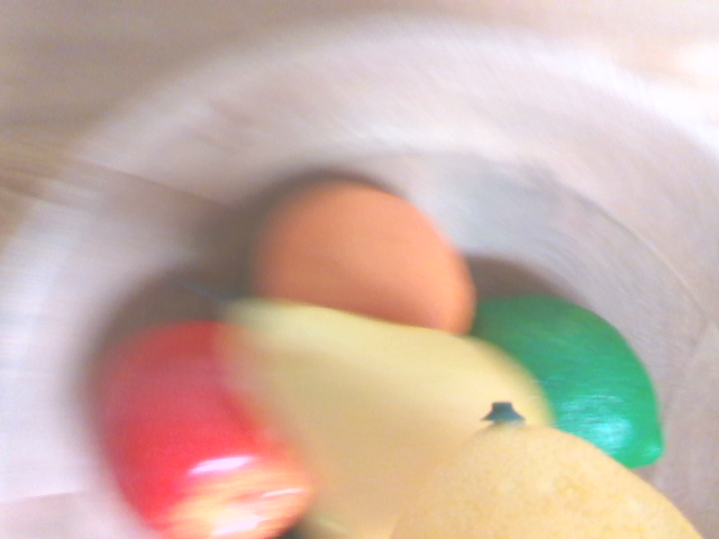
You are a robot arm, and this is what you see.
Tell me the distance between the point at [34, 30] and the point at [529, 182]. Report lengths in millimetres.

168

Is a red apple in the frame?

Yes

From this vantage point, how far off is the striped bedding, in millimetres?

Not in view

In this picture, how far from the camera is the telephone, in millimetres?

Telephone not visible

